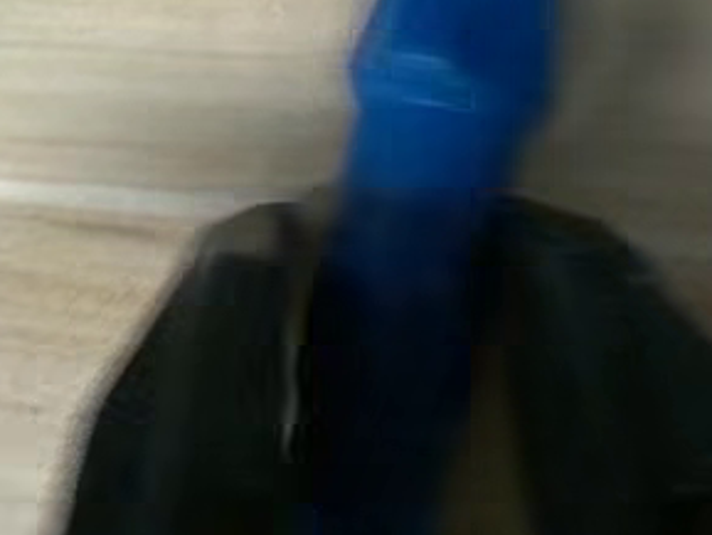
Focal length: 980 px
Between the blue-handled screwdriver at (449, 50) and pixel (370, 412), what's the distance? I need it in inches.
1.4 in
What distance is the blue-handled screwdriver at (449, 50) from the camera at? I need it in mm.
90 mm
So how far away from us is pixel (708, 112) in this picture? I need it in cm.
10.7 cm
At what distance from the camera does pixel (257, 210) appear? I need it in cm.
9.9 cm
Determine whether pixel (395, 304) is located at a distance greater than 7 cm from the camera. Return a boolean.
True
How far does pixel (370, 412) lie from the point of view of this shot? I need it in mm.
95 mm
